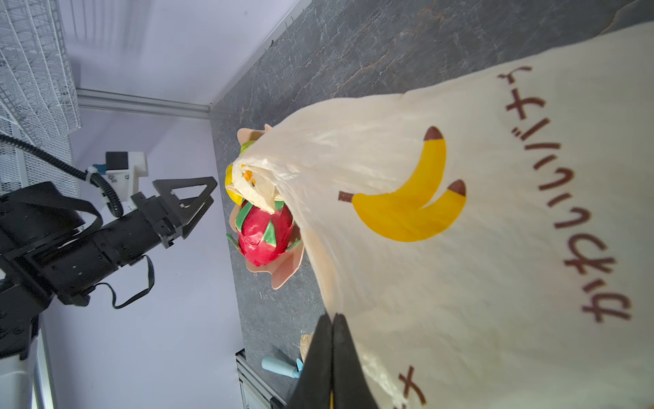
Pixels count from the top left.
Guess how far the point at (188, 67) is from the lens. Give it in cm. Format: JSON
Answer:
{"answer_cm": 50.3}
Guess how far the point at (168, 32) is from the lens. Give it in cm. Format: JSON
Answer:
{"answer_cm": 40.6}
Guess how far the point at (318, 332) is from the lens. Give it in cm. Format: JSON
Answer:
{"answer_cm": 8.1}
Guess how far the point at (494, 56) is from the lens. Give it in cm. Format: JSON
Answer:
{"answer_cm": 19.4}
